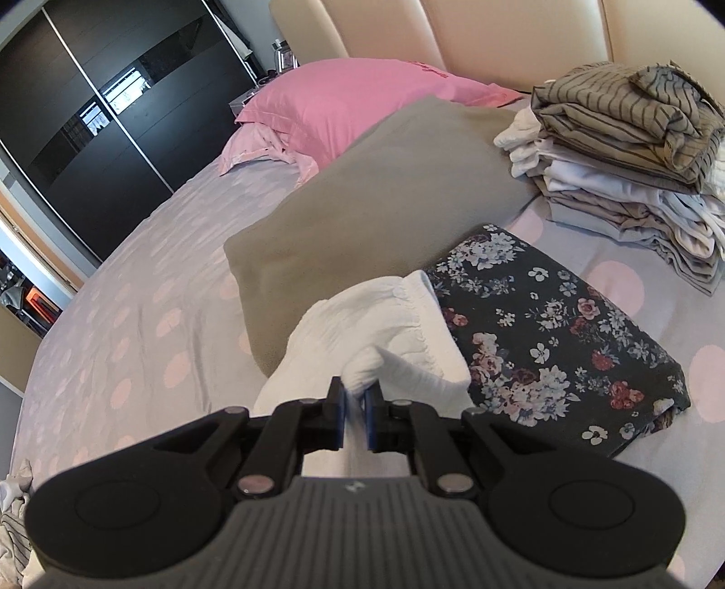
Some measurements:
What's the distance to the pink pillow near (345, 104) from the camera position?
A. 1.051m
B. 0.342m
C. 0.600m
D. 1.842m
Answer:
C
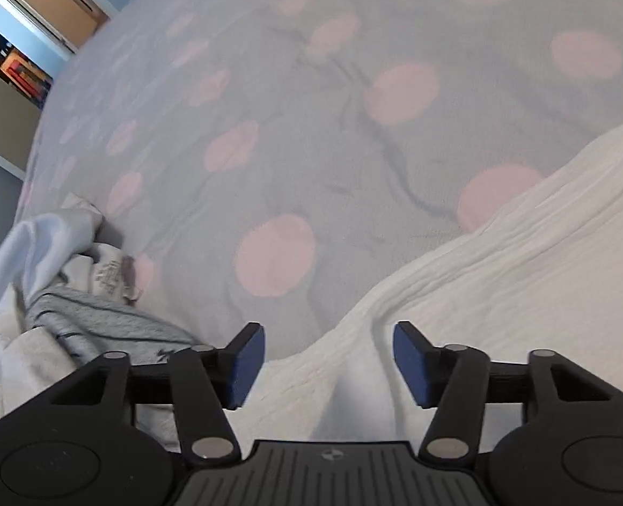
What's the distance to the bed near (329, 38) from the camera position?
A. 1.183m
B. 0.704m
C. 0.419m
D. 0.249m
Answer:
C
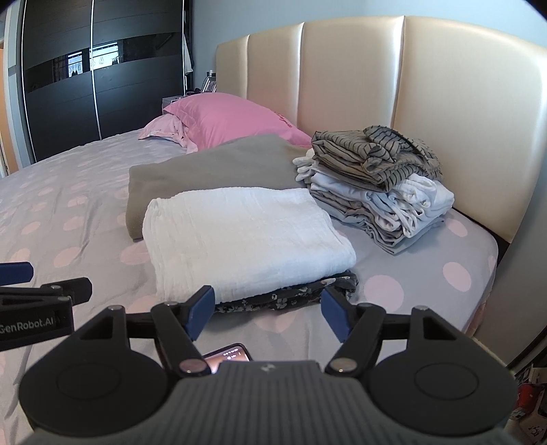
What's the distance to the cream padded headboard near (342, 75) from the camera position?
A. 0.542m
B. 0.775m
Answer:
B
